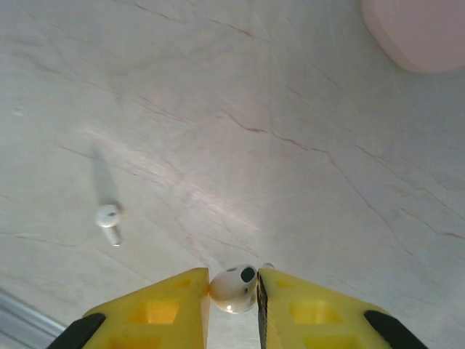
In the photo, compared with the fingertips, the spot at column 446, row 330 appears lower.
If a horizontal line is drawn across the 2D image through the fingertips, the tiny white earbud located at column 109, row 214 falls above it.
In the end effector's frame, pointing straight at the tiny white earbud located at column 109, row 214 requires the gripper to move down.
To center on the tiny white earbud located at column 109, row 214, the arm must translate left.
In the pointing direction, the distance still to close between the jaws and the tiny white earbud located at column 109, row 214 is 10 centimetres.
